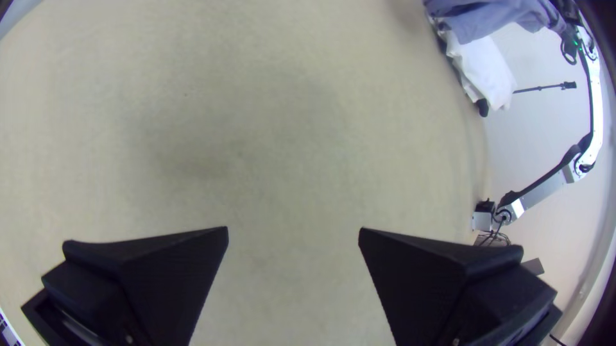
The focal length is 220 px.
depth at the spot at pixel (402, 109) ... 284 millimeters
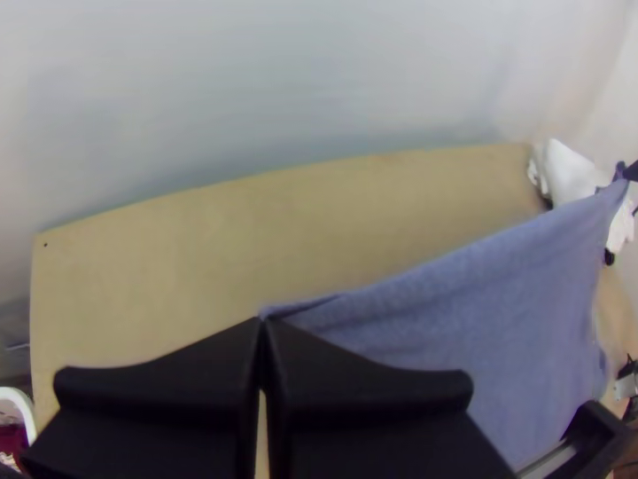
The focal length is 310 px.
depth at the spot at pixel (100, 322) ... 281 millimeters
